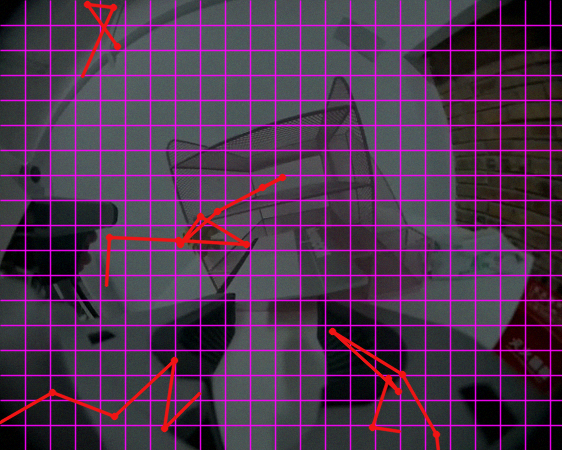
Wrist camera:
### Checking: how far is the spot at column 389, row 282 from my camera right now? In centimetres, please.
About 16.4 cm

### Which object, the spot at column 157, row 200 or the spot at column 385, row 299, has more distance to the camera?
The spot at column 157, row 200

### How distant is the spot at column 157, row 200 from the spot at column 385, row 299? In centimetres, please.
About 81.3 cm

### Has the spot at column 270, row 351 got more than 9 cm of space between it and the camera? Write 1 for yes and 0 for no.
1

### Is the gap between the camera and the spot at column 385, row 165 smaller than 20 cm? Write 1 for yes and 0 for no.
0

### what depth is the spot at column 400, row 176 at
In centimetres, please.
About 54.5 cm

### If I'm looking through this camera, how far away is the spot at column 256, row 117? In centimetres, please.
About 48.8 cm

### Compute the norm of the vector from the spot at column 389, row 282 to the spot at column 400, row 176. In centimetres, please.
About 62.2 cm

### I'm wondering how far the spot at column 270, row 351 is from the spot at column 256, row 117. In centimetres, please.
About 66.5 cm

